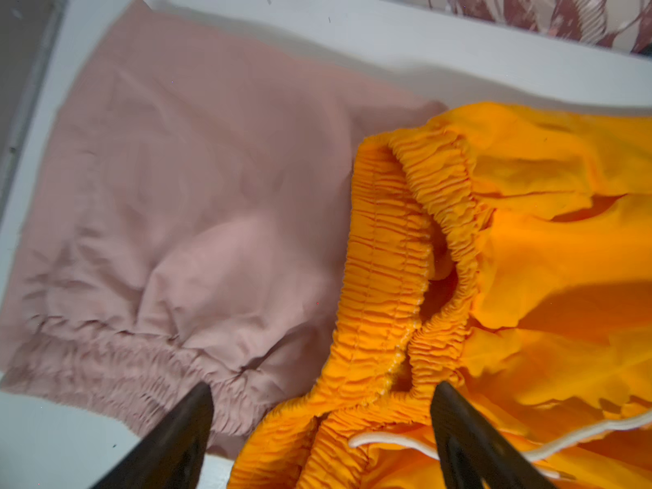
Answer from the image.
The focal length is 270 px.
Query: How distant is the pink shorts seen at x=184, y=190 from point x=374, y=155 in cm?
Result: 12.0
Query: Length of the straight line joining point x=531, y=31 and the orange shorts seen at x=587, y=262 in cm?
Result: 20.7
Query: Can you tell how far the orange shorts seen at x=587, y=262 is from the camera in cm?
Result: 19.0
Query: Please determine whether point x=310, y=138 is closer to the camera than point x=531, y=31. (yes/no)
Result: yes
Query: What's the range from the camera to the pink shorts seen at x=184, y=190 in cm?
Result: 16.9
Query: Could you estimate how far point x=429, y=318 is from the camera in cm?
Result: 16.0
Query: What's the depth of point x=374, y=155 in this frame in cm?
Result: 17.1
